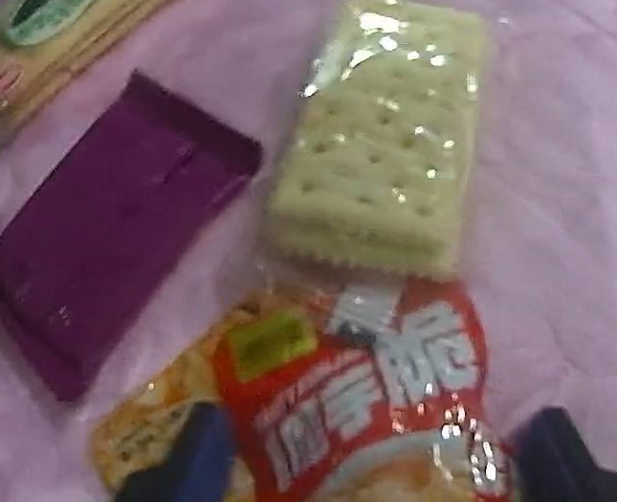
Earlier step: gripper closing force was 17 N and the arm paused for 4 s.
Which object lies further away from the lens, the spot at (496, 116) or the spot at (344, 364)?
spot at (496, 116)
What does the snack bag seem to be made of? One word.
Plastic
Tell me the distance from the viewpoint to the spot at (502, 147). I need it in meters. Round it. Digits only.
0.14
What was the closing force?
The closing force was 17 N.
Taking depth into account, what's the distance between the plain cracker pack at (378, 142) and the spot at (473, 478) in meters? Round it. Digits only.
0.07
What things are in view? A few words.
Cracker pack, snack bag, purple flat item, partly visible package, gripper tips
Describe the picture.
Several packaged items, including clear-wrapped crackers and a red and orange snack bag, lie on a pink surface with dark gripper tips at the bottom edge.
Which is the more faraway one, the plain cracker pack at (378, 142) or the red-orange snack bag at (378, 477)?
plain cracker pack
